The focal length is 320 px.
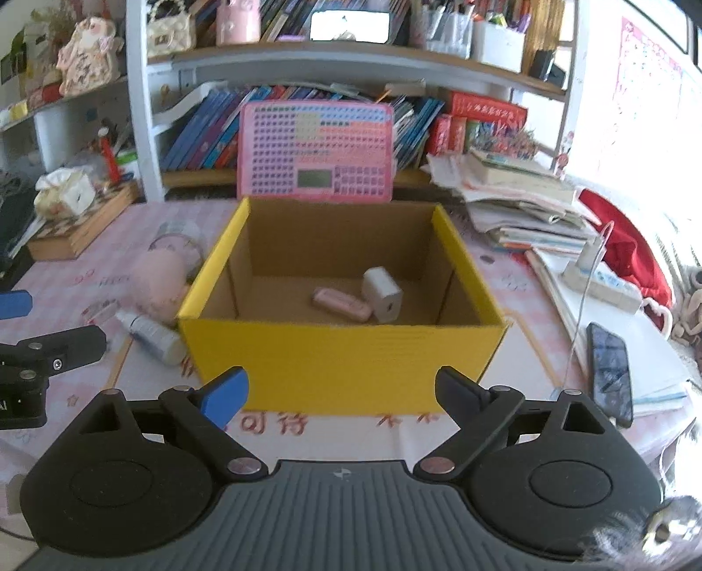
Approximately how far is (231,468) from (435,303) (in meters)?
0.346

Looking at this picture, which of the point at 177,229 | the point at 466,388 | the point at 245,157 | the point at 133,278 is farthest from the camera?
the point at 245,157

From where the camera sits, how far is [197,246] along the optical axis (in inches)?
15.61

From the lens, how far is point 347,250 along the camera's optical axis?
0.420m

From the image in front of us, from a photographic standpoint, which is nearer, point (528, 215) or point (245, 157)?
point (528, 215)

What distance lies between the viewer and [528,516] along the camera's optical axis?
0.125 feet

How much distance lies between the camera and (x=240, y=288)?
37.5 cm

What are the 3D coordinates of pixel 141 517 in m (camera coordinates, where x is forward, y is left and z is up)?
(0.038, 0.033, -0.037)

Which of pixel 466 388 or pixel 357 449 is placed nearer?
pixel 466 388

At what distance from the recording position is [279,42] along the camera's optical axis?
48.5 centimetres

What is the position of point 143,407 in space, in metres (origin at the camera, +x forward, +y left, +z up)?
(0.074, 0.053, -0.031)

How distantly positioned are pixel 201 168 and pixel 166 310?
1.655ft

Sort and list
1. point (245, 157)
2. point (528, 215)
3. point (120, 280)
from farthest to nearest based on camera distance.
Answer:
1. point (245, 157)
2. point (528, 215)
3. point (120, 280)

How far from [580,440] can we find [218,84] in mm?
875

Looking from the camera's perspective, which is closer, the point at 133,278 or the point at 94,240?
the point at 133,278

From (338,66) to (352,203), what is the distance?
0.556 m

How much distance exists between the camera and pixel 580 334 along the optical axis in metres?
0.362

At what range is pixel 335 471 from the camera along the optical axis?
0.054 meters

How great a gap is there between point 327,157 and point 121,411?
63.6cm

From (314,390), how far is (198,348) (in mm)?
98

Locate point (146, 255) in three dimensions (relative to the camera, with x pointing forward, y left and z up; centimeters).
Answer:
(35.4, 23.8, 4.6)

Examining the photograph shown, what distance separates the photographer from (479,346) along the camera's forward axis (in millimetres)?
227

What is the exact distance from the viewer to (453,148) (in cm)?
73.0
